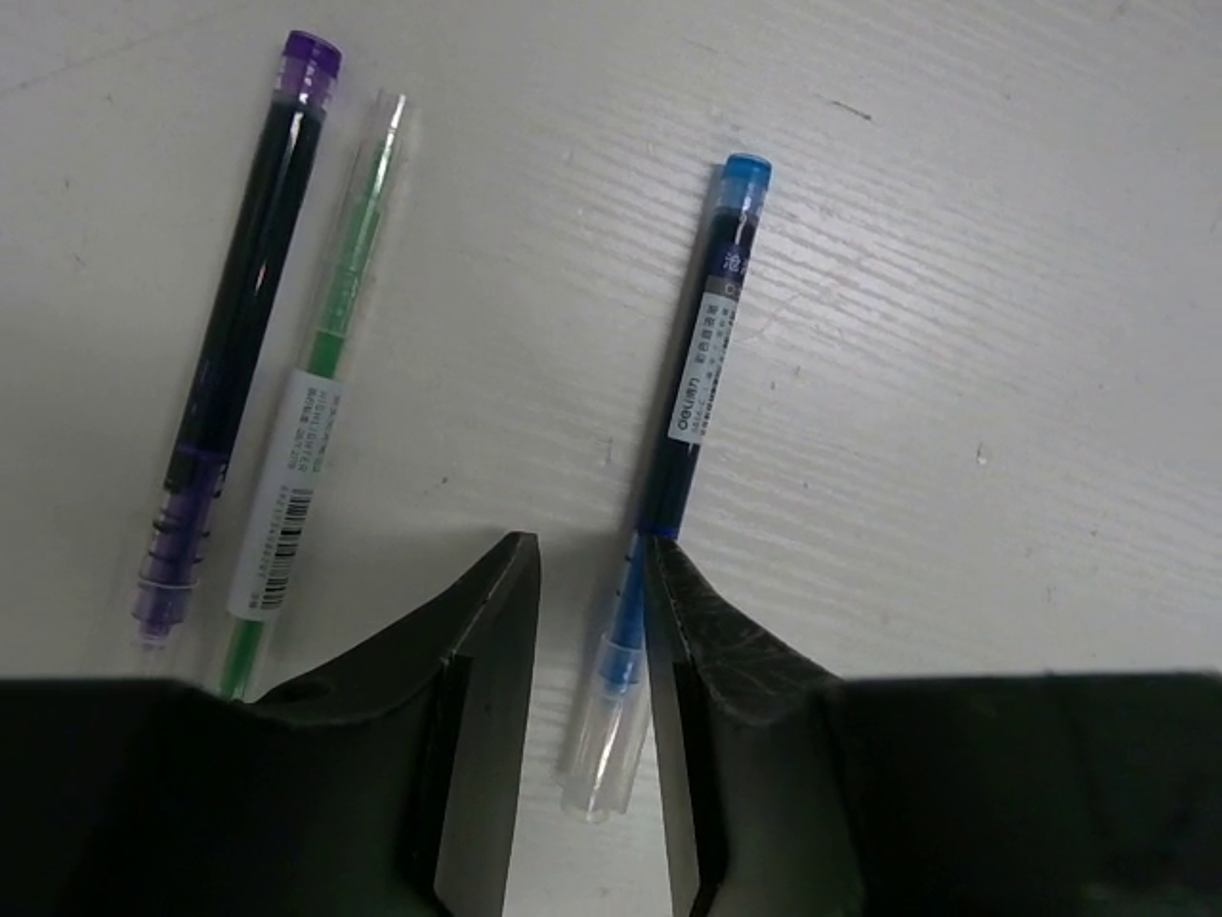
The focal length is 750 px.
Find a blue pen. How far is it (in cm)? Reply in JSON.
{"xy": [600, 768], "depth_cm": 16.7}
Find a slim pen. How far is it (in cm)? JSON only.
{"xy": [287, 151], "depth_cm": 13.2}
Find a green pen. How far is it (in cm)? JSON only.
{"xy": [291, 472], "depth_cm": 14.1}
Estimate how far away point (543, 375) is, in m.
0.152
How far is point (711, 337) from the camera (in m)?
0.155
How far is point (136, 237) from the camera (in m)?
0.135
